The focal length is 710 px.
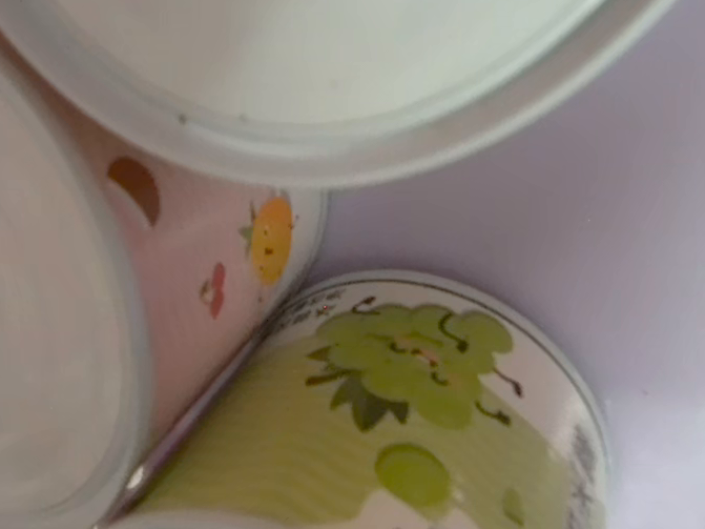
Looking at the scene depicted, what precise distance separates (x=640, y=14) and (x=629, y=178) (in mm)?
66

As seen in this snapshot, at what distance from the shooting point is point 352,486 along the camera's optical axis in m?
0.08

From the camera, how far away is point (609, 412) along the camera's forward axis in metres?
0.13

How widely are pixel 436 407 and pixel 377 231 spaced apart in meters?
0.04

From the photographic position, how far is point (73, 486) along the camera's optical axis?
0.293ft

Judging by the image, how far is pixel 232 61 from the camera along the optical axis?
0.06 meters

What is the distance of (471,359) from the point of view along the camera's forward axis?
0.11 m

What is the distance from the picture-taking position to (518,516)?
0.302 ft

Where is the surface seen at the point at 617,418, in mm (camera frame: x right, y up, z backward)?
(47, -26, -130)

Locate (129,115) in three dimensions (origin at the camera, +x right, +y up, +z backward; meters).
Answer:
(-0.022, 0.014, -0.067)

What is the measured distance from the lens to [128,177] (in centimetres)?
7.6

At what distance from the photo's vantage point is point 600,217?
0.12 meters

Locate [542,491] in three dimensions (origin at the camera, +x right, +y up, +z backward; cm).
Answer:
(2.6, -2.9, -9.9)

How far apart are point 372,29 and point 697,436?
0.328 feet

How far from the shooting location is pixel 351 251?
0.437 feet

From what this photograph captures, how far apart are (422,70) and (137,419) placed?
5.0 cm
